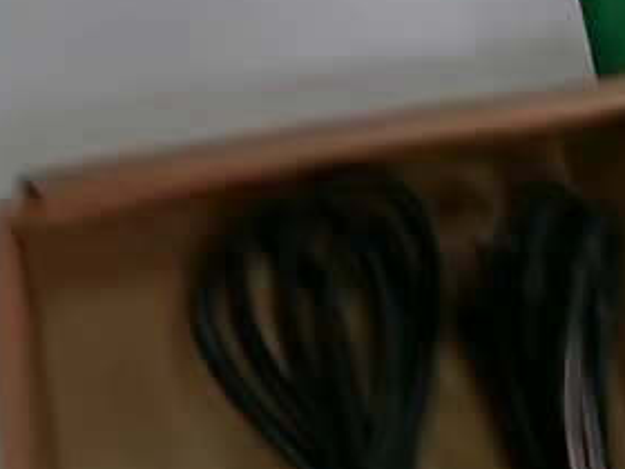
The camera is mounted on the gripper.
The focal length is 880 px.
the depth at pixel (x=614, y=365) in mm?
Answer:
Its depth is about 294 mm.
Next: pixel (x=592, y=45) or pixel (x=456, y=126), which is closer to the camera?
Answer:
It's pixel (x=456, y=126).
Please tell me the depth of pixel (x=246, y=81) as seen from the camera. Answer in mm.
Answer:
Roughly 263 mm from the viewpoint.
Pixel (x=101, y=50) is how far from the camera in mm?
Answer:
248 mm, roughly.
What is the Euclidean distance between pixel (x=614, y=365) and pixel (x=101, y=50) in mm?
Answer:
Straight line: 188 mm.
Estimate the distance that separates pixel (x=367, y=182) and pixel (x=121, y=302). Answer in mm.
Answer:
Roughly 81 mm in a straight line.
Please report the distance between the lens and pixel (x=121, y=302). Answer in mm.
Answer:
Pixel (x=121, y=302) sits about 243 mm away.
